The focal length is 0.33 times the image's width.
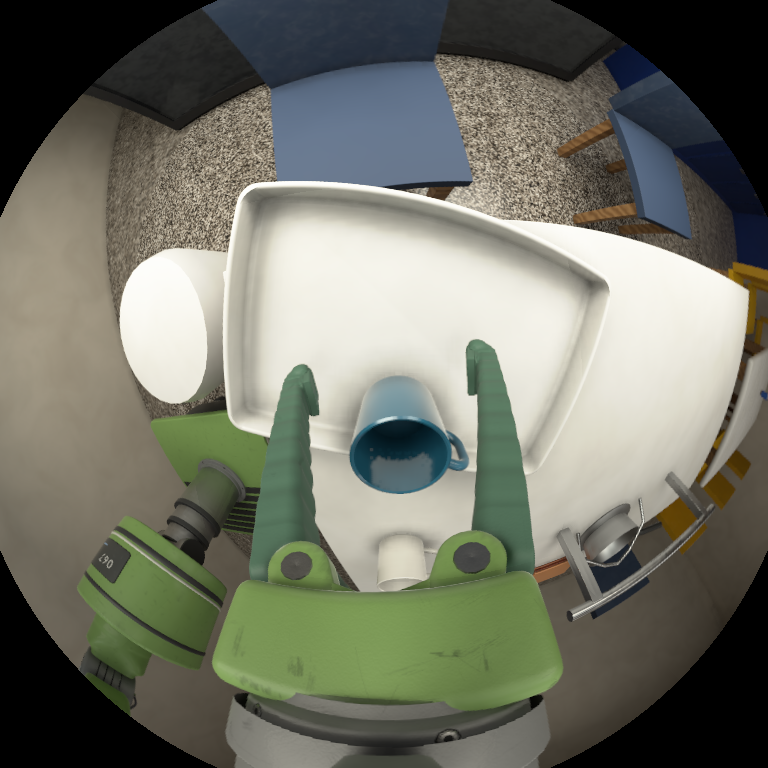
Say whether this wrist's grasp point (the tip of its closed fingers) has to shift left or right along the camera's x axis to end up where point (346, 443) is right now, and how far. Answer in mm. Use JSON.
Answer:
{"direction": "left", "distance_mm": 50}

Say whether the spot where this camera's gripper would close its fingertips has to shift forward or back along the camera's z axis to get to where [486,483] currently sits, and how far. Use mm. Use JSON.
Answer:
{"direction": "back", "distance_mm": 158}

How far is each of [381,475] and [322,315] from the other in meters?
0.178

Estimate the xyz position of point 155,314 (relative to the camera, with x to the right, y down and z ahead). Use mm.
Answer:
(-519, -158, 390)

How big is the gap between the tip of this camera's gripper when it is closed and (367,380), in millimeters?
58

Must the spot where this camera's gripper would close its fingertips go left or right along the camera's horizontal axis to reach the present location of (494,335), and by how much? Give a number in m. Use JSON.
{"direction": "right", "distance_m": 0.119}

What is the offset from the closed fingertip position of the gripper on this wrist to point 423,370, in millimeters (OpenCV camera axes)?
(39, -3, 46)

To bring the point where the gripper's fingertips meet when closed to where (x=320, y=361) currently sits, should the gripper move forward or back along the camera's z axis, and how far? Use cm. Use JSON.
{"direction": "forward", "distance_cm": 4.5}

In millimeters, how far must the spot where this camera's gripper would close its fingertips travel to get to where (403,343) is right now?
49

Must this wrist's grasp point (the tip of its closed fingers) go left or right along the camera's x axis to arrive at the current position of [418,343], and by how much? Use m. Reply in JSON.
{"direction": "right", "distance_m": 0.032}

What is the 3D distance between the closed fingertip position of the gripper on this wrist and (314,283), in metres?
0.122

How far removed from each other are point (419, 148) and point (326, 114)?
24.8cm

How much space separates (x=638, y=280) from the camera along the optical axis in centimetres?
21.8

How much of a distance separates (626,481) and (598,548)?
0.654ft

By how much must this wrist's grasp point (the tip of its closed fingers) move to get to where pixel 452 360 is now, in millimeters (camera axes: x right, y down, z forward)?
(71, -14, 41)

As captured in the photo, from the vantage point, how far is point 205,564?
4.374ft

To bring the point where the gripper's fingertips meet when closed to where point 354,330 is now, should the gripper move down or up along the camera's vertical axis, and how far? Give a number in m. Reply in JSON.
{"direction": "up", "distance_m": 0.045}

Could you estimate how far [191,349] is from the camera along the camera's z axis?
424 millimetres

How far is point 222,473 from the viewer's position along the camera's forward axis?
64.1 cm

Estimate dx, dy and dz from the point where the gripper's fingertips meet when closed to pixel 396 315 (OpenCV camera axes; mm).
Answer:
(8, -59, 23)
